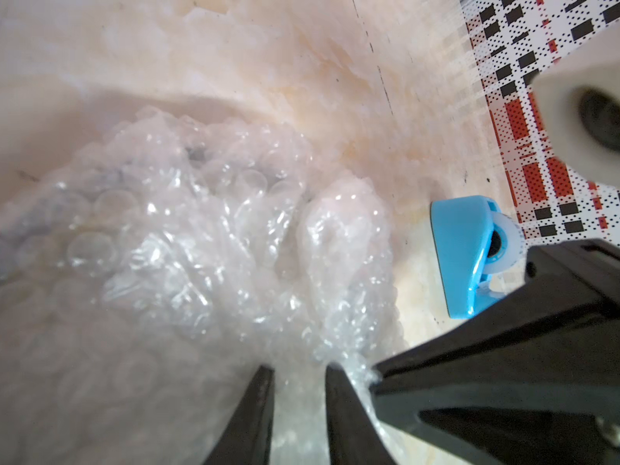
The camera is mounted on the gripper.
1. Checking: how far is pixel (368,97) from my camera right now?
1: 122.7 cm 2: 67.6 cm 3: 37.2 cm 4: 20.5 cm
4
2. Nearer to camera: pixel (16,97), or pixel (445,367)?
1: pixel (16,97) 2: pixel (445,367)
1
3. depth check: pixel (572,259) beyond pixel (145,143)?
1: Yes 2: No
1
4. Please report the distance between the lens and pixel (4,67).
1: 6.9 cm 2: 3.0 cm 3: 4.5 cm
1
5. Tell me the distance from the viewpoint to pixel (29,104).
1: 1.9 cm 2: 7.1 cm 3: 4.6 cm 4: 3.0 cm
2
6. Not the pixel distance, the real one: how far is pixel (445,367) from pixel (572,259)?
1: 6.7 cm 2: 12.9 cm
1
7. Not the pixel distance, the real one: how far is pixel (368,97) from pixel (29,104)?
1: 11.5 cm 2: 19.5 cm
2
